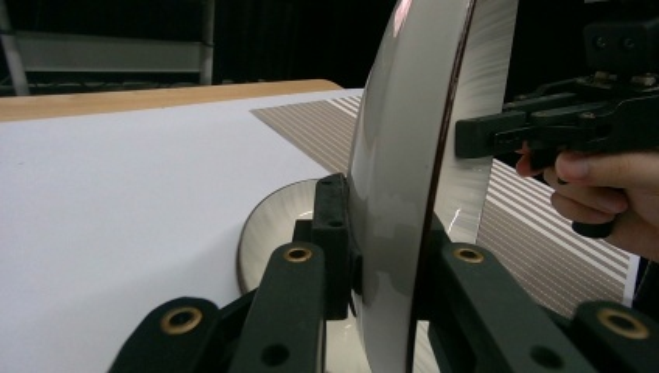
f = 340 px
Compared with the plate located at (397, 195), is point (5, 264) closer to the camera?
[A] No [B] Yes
[A]
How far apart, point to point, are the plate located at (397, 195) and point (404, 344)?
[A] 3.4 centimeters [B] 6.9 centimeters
[A]
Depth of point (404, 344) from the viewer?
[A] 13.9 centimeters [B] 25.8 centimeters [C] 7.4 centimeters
[C]
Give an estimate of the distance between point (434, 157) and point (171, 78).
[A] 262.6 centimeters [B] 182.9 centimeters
[B]
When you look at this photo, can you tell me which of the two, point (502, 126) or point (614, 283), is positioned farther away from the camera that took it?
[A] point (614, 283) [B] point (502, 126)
[A]
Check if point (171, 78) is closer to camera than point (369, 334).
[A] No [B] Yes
[A]
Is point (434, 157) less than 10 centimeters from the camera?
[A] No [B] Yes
[B]
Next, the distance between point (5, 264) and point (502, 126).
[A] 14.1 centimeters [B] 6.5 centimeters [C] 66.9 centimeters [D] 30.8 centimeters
[D]
